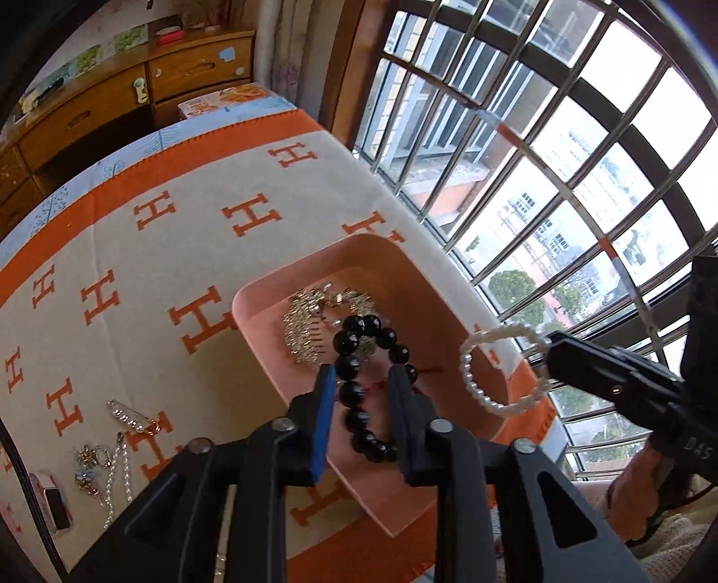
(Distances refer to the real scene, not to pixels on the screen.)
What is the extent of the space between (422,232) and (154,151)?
1.213 ft

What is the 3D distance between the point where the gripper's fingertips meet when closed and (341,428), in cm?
7.1

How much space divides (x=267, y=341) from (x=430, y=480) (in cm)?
15.7

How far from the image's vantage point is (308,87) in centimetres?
68.4

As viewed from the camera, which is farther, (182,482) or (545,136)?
(545,136)

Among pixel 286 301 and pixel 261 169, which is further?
pixel 261 169

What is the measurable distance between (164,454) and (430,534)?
0.21 m

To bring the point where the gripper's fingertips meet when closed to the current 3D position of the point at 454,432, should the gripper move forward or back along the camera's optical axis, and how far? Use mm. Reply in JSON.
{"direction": "back", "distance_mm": 59}

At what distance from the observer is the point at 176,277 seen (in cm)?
19.9

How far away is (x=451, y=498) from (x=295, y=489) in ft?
0.49

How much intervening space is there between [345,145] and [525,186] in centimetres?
60.8

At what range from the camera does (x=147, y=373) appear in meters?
0.16

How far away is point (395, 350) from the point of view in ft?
0.63

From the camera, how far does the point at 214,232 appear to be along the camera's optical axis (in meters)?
0.22

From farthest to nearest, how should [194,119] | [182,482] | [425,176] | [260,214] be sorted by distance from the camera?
1. [425,176]
2. [194,119]
3. [260,214]
4. [182,482]

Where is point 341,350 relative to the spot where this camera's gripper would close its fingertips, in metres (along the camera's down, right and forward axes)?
(-0.004, -0.011, 0.052)

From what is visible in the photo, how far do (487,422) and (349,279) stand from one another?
0.519 ft

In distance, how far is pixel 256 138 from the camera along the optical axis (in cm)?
29.4

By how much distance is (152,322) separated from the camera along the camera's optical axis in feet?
0.58

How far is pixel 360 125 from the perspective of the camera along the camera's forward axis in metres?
0.73

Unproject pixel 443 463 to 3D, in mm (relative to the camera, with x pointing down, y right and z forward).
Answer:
(44, 24, 64)

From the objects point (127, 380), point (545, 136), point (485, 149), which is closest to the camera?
point (127, 380)

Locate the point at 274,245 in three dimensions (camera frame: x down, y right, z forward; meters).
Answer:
(-0.052, -0.073, 0.232)

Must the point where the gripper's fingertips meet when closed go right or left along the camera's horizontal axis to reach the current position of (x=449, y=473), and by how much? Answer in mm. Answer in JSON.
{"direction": "right", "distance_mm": 24}

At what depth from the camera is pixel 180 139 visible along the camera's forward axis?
0.27m

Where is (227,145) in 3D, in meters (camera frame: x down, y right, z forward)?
(-0.200, -0.164, 0.279)

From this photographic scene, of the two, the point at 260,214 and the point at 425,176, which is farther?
the point at 425,176
